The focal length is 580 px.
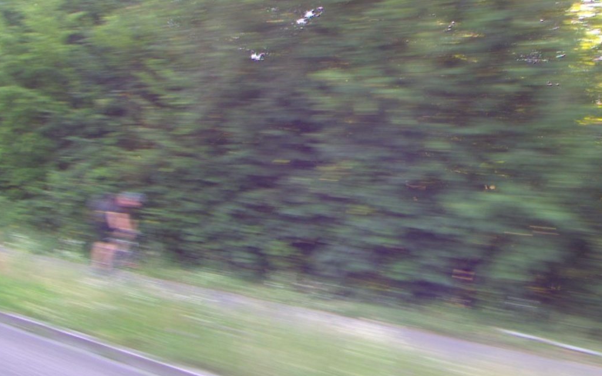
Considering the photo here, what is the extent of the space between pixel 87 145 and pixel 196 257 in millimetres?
4665

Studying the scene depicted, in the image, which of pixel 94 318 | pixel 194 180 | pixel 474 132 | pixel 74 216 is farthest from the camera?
pixel 74 216

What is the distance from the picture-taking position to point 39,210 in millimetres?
17981

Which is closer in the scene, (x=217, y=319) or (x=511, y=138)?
(x=217, y=319)

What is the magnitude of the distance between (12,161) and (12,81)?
85.9 inches

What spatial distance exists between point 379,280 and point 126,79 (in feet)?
41.2

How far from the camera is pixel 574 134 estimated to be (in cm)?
879

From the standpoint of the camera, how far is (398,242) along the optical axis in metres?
10.4

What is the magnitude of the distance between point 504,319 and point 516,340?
1.97 metres

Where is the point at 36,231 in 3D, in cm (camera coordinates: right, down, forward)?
(-748, 123, 1714)

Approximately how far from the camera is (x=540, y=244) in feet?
30.3

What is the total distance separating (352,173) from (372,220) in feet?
3.42

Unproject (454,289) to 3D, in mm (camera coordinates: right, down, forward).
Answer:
(3026, 1914, 11034)

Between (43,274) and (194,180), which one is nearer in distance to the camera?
(43,274)

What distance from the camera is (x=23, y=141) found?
55.3 ft

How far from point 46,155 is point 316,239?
359 inches

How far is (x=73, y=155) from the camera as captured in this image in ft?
52.9

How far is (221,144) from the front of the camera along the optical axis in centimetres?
1542

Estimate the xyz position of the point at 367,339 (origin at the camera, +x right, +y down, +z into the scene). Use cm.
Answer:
(67, 147, 569)

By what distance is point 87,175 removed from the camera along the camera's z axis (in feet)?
48.7

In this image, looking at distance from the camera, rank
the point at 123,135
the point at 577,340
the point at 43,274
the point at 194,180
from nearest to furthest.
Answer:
the point at 577,340
the point at 43,274
the point at 194,180
the point at 123,135

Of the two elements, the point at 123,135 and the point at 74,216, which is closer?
the point at 74,216

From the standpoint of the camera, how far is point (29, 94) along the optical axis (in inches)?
627
